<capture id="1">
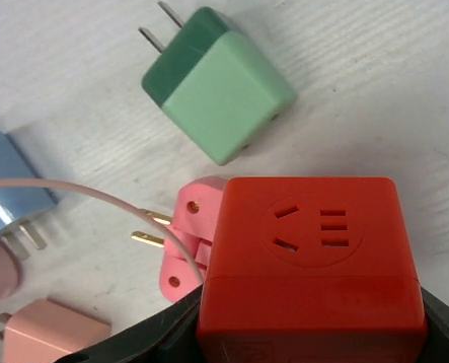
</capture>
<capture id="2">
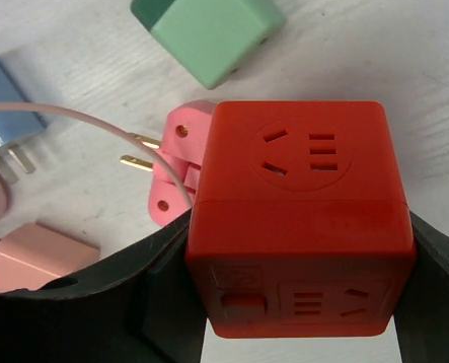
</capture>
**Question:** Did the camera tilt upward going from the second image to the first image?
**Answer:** Yes.

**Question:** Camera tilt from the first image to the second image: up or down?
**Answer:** Down.

